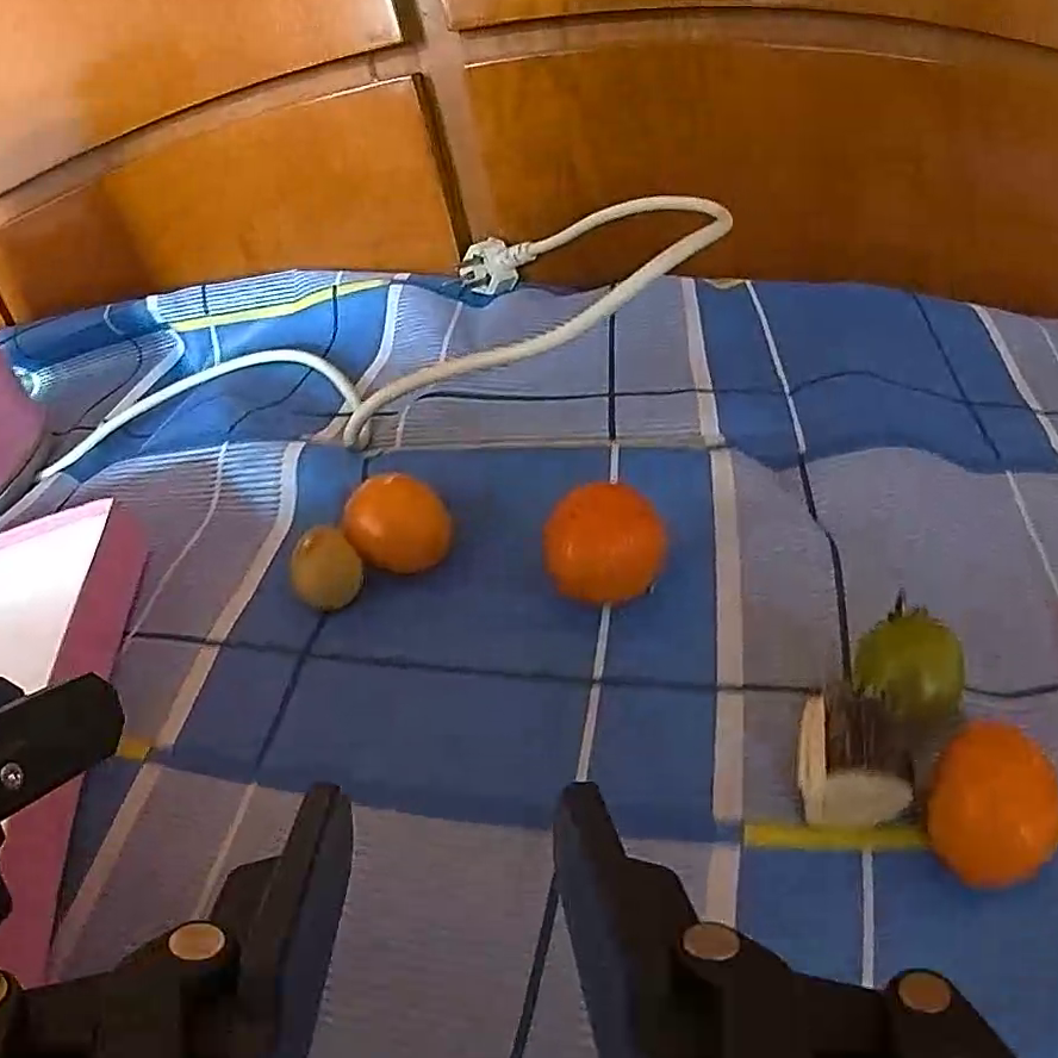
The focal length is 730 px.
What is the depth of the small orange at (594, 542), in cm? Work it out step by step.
Physical size ≈ 3.8 cm
Edge pixels: (543, 542), (666, 542)
Size in pixels = 666 - 543 = 123 px
Distance from the camera = focal length · physical size / size in pixels = 730 · 3.8 / 123 = 22.6 cm
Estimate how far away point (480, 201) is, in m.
0.373
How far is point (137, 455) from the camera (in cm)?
34.8
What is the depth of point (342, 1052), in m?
0.148
